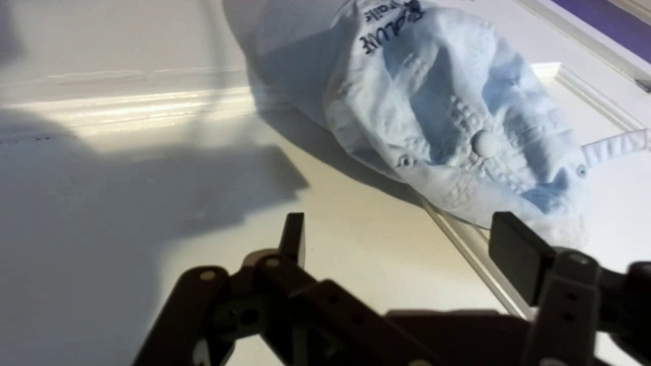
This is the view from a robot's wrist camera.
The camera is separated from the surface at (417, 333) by 8.7 cm.
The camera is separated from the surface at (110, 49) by 23.3 cm.
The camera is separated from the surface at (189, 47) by 25.8 cm.
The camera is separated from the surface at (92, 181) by 18.7 cm.
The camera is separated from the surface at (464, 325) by 9.1 cm.
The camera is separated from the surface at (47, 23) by 23.2 cm.
